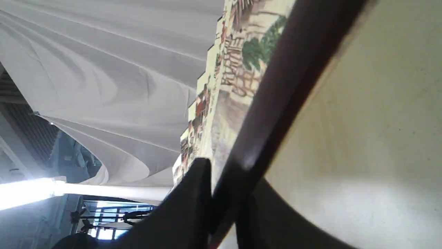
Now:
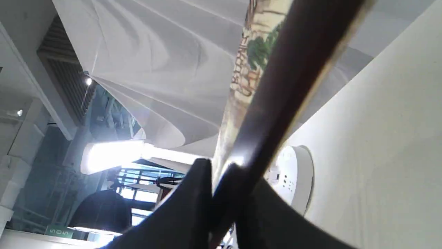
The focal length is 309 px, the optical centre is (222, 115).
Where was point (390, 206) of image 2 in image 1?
hidden
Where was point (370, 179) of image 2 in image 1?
hidden
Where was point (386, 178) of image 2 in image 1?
hidden
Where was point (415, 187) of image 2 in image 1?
hidden
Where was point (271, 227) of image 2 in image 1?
on the gripper
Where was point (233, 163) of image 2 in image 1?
moved
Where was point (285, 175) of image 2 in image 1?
hidden
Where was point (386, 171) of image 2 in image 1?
hidden
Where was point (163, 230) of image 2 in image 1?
on the gripper
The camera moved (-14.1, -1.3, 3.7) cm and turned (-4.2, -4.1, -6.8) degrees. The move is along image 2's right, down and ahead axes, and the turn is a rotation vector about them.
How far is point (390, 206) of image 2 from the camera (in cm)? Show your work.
In image 1: hidden, so can't triangulate
Depth by eye ≈ 34.8 cm
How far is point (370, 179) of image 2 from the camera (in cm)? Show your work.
In image 1: hidden, so can't triangulate
Depth by eye ≈ 39.3 cm
